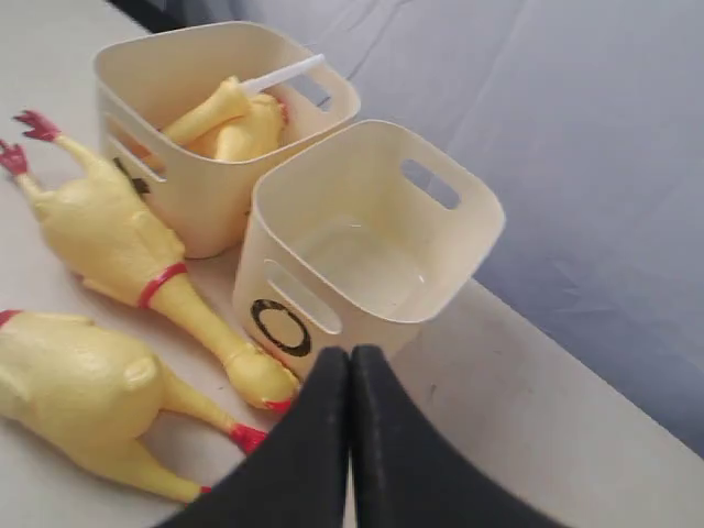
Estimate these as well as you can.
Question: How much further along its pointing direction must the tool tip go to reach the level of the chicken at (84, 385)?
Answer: ~20.9 centimeters

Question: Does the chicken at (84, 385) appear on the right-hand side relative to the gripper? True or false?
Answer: False

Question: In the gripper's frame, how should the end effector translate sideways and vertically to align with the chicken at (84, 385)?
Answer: 17.4 centimeters to the left, 14.6 centimeters down

